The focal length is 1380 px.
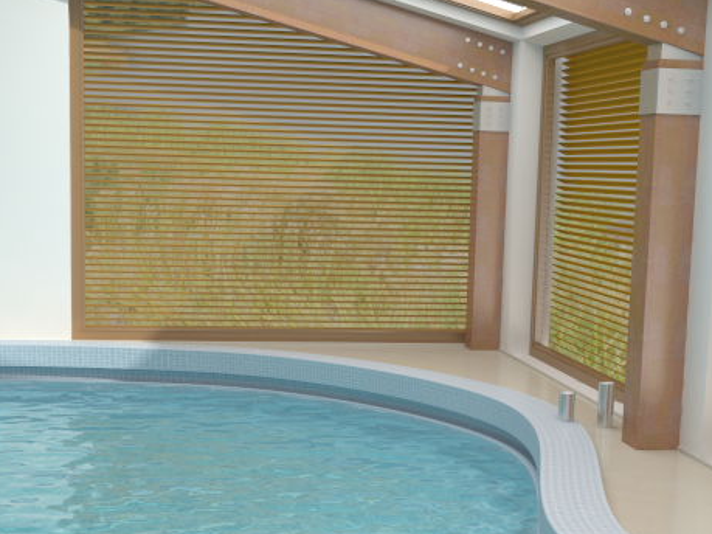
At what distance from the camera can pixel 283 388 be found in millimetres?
12666

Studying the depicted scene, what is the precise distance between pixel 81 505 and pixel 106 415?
3032mm

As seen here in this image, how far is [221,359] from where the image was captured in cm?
1278

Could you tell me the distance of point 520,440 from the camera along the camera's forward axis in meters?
9.89

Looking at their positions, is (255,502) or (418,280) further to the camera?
(418,280)

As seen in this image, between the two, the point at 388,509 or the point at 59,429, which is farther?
the point at 59,429

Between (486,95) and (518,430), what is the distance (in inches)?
190

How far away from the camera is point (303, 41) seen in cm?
1429

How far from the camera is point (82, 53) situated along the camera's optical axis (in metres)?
13.7

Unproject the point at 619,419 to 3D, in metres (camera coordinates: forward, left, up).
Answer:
(10.16, -1.97, -1.14)

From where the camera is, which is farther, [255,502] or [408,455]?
[408,455]

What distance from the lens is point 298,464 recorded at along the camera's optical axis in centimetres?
952

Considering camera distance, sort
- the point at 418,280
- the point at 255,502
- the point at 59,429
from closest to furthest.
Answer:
the point at 255,502
the point at 59,429
the point at 418,280

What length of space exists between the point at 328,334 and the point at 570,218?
9.15 ft

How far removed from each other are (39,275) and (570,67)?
5.58 meters

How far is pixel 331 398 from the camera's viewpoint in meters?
12.3

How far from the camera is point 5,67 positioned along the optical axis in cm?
1345

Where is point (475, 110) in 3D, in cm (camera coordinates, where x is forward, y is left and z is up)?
(1397, -120, 155)

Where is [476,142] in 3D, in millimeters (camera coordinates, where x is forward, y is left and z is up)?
(13908, -1212, 1238)

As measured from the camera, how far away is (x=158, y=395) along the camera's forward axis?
1228cm

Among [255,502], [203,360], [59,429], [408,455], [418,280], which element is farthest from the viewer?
[418,280]

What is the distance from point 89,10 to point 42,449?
5669 millimetres

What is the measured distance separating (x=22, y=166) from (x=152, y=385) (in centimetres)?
257
